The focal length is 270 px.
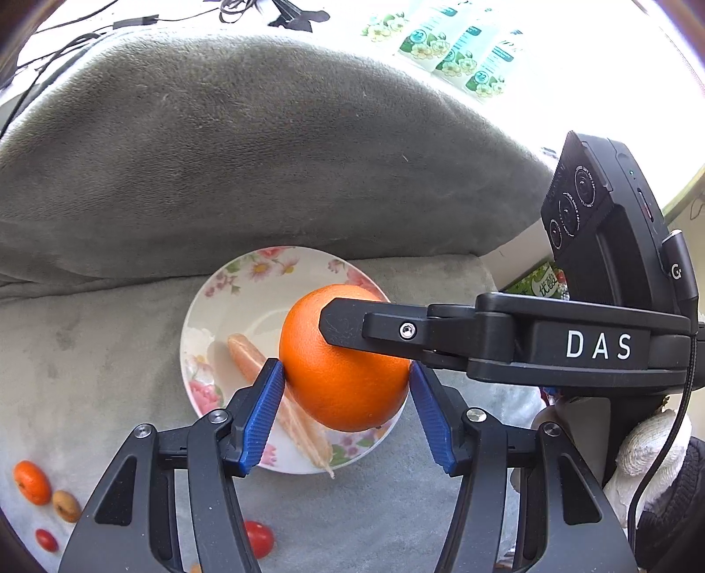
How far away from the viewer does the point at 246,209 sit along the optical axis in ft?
0.557

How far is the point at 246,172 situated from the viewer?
137 mm

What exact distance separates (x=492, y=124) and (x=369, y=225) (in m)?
0.143

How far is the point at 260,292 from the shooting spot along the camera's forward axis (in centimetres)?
21.4

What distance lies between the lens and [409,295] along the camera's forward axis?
0.294m

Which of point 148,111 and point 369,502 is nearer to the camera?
point 148,111

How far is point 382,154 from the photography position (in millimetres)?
163

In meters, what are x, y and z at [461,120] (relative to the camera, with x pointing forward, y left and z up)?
(0.149, -0.080, 0.121)

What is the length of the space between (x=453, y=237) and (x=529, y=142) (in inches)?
5.99

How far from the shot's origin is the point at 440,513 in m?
0.183

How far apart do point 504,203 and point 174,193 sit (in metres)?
0.304

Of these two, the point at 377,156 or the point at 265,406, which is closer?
the point at 265,406

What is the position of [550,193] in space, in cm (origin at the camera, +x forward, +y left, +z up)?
(11.5, -11.5, 5.7)

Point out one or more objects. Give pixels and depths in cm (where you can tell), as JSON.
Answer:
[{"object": "big grey cushion", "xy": [264, 154], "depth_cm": 13.0}, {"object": "mandarin", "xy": [31, 482]}, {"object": "floral white plate", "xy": [246, 282], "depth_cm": 20.7}, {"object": "large orange", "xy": [339, 375], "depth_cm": 10.5}, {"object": "small brown fruit", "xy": [66, 506]}]

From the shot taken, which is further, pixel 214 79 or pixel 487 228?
pixel 487 228

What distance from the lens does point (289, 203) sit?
0.181 meters

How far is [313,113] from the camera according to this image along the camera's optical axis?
0.119 metres

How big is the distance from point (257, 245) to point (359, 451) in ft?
0.591
